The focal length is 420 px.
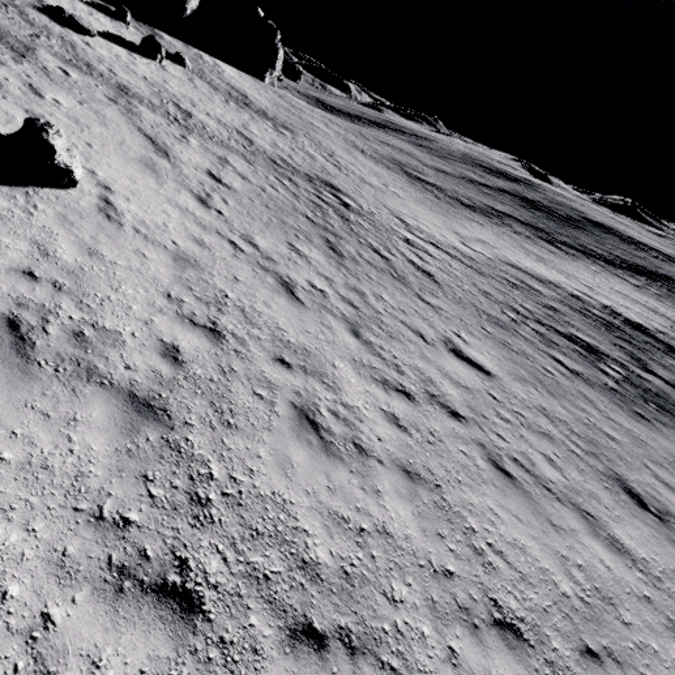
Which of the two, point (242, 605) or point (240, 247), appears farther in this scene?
point (240, 247)

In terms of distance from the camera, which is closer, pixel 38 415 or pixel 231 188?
pixel 38 415

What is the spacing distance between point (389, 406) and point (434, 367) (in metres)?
2.71

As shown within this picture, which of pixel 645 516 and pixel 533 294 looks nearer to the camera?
pixel 645 516

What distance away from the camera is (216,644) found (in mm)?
3811

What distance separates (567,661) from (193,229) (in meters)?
10.1

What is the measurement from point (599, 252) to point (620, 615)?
43.2 metres

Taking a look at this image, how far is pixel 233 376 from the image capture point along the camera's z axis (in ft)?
21.4

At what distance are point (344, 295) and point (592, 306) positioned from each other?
66.0 ft

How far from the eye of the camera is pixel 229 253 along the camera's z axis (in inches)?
383

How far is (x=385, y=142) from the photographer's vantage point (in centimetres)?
5336

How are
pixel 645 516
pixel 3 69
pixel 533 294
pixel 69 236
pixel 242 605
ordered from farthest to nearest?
pixel 533 294 → pixel 3 69 → pixel 645 516 → pixel 69 236 → pixel 242 605

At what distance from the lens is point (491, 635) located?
5.47m

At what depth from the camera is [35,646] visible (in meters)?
3.15

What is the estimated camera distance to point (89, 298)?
6082 mm

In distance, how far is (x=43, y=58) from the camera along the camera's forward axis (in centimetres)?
1342

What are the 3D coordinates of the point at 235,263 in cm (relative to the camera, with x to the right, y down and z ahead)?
(-241, -178, 953)

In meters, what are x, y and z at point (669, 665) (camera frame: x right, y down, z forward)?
(4.64, 4.58, 6.57)

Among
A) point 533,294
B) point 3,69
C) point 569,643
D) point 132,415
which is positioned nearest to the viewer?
point 132,415

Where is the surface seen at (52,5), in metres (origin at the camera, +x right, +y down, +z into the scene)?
(-14.88, -17.36, 19.69)

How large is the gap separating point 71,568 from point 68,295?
3836 millimetres

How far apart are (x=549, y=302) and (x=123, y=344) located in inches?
844

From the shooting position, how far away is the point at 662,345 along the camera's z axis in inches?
936
